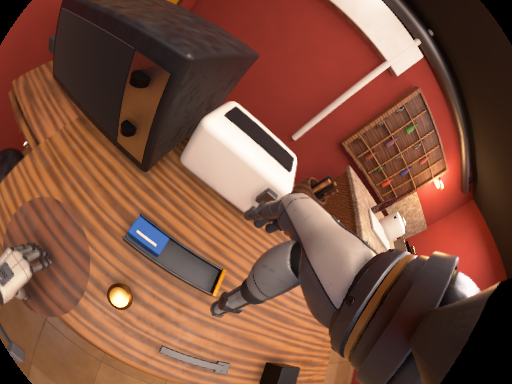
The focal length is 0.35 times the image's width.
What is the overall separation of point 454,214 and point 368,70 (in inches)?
117.18

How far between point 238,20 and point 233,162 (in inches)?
73.35

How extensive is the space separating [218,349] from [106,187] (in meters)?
0.541

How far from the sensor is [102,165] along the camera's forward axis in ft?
1.240

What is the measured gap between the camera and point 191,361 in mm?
280

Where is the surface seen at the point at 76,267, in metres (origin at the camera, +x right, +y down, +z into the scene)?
(-0.416, 0.175, 0.233)

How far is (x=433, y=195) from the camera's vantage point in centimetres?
179.7

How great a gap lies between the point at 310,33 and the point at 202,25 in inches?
58.61

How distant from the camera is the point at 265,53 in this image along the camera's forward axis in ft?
4.758

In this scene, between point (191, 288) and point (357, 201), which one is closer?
point (191, 288)

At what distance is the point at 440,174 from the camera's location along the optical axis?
1.451m

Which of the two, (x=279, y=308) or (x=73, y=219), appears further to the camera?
(x=279, y=308)

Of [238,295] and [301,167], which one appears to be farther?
[301,167]

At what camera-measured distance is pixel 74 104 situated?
1.129ft

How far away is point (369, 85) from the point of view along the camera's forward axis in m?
1.344

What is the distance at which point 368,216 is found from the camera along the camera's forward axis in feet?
4.211

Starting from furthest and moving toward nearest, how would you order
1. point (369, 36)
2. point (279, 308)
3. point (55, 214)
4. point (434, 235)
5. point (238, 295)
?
1. point (434, 235)
2. point (369, 36)
3. point (279, 308)
4. point (55, 214)
5. point (238, 295)

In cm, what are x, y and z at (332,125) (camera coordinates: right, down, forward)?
(86.4, -75.1, 178.8)

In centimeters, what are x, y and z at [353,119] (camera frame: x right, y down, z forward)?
(108.1, -80.4, 165.6)

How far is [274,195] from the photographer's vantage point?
508mm

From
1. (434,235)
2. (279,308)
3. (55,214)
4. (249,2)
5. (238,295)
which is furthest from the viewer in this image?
(434,235)

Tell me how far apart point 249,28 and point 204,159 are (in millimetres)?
1768

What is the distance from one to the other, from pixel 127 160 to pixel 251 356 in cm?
71.3
